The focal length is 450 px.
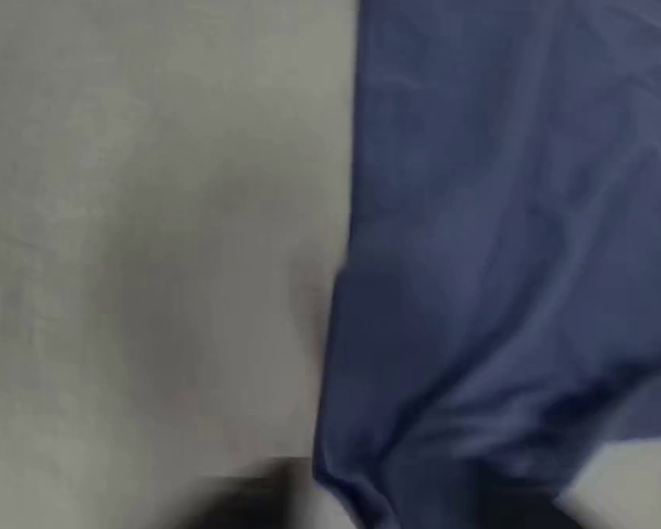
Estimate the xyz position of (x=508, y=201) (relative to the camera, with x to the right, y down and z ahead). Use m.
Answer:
(0.081, -0.029, 0.192)

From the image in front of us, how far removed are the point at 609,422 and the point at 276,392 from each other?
0.141m

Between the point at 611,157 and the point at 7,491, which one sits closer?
the point at 7,491

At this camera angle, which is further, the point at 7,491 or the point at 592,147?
the point at 592,147

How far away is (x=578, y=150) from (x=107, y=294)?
23.2 cm

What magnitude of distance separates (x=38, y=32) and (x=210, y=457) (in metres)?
0.236

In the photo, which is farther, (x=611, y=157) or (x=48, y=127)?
(x=611, y=157)

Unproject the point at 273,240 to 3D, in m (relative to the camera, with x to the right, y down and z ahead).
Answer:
(-0.022, -0.010, 0.175)

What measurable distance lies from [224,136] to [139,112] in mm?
43

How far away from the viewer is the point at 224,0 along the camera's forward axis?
0.213 meters

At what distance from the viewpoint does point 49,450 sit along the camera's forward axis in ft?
0.456

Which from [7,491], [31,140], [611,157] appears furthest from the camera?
[611,157]

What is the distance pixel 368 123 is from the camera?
0.197 meters

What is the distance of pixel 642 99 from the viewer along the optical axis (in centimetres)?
22.9

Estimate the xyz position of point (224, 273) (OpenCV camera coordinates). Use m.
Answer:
(-0.041, 0.003, 0.169)

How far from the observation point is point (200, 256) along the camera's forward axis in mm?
170

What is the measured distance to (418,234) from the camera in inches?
7.15

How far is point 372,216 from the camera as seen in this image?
182 millimetres

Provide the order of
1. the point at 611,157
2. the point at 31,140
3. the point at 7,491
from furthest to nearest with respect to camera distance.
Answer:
the point at 611,157, the point at 31,140, the point at 7,491

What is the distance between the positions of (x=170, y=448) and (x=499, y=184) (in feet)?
0.578

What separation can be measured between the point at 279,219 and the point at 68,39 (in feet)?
0.522

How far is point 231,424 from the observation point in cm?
15.2

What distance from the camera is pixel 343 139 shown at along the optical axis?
192 millimetres
